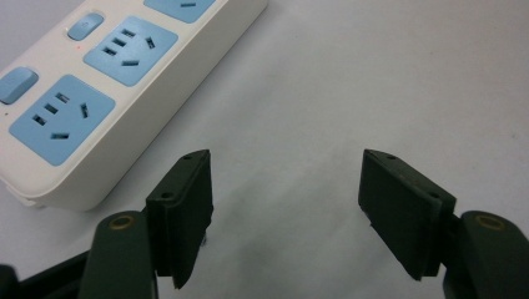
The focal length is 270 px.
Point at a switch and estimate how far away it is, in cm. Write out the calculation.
Pixel: (89, 23)
Endpoints: (72, 38), (98, 14)
Size in the image = sqrt((98 - 72)^2 + (38 - 14)^2) = 35 px
Physical size: about 1.8 cm
Distance = focal length * physical size / size in the image = 270 * 1.8 / 35 = 13.9 cm
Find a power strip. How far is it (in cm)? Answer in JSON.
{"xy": [96, 87], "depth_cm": 12.0}
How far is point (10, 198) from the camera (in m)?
0.133
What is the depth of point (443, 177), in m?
0.122
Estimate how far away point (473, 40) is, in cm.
15.0
